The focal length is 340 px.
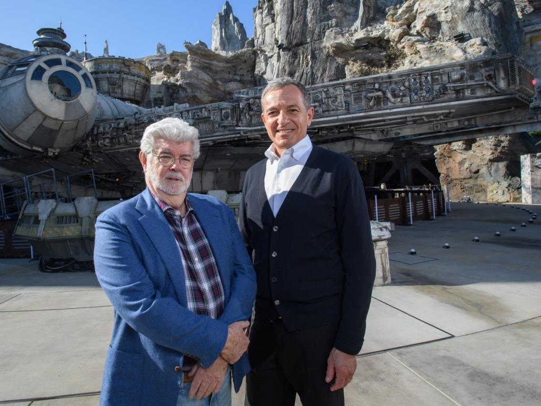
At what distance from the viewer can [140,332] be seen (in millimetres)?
1479

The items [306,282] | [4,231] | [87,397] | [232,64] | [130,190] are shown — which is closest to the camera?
[306,282]

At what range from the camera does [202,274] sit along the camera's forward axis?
5.62 feet

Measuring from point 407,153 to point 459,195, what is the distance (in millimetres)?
13985

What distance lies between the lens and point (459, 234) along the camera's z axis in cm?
1063

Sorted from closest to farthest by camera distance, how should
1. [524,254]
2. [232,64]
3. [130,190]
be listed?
[524,254]
[130,190]
[232,64]

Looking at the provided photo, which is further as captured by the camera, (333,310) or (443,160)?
(443,160)

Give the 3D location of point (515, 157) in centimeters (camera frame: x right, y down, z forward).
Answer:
(2157, -401, 3127)

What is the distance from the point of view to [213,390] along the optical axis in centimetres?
164

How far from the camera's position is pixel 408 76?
1022 centimetres

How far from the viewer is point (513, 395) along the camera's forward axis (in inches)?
97.8

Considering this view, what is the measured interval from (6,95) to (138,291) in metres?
11.6

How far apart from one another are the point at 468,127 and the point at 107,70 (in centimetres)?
2091

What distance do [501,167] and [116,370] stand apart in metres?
35.6

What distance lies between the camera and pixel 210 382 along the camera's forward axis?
161cm

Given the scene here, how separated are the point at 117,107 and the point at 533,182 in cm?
2563

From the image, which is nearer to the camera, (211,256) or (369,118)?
(211,256)

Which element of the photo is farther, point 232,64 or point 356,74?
point 232,64

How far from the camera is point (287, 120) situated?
1949 mm

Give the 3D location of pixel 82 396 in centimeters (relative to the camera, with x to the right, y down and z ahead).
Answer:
(-145, 148, 256)

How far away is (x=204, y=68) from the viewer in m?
46.1

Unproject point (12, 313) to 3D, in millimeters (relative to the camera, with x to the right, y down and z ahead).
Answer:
(-3545, 1512, 4538)

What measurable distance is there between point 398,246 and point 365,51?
30260 mm
